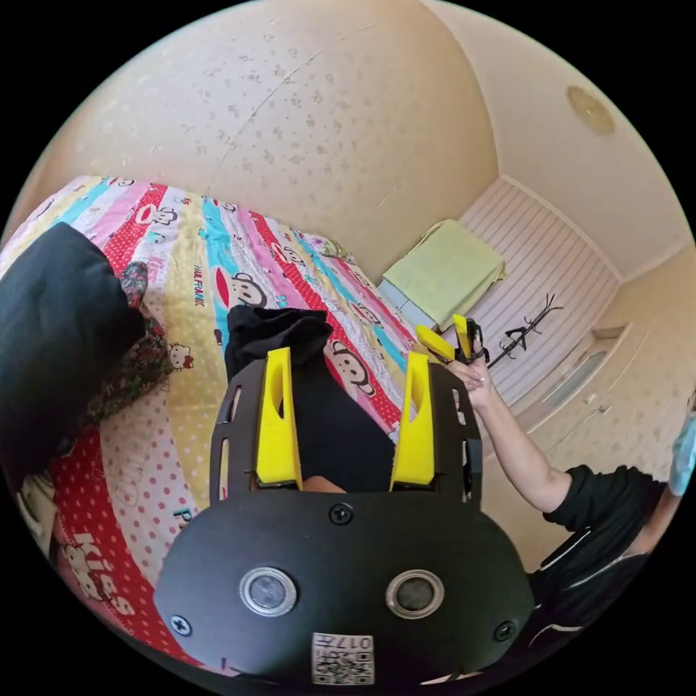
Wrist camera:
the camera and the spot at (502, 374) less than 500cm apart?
yes
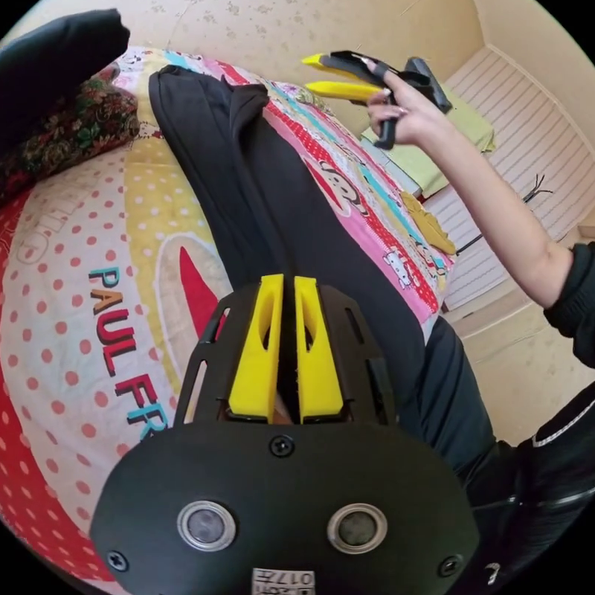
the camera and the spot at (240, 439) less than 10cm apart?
yes
